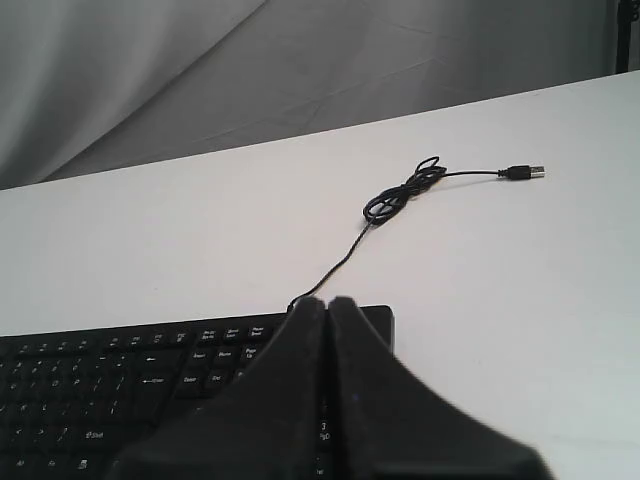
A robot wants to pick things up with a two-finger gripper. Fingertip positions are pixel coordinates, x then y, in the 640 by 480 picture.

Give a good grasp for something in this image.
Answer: [[374, 191], [426, 205]]

